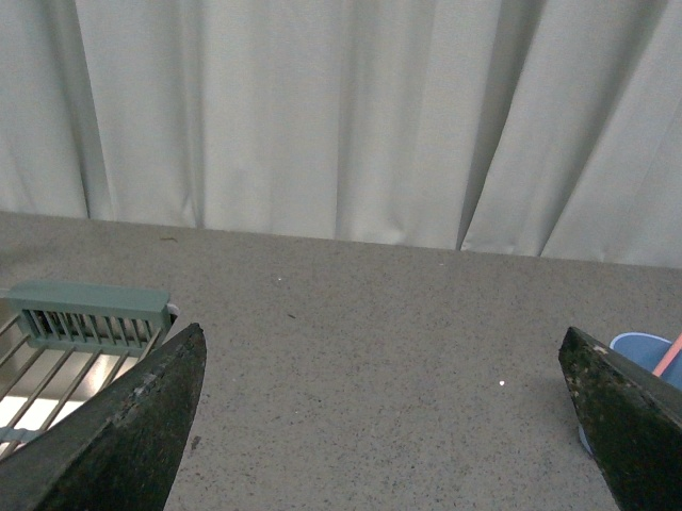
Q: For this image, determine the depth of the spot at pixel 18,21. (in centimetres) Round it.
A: 52 cm
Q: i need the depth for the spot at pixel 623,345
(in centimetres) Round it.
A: 37 cm
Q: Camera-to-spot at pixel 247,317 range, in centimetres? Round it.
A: 50 cm
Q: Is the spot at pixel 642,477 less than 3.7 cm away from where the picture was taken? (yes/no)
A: no
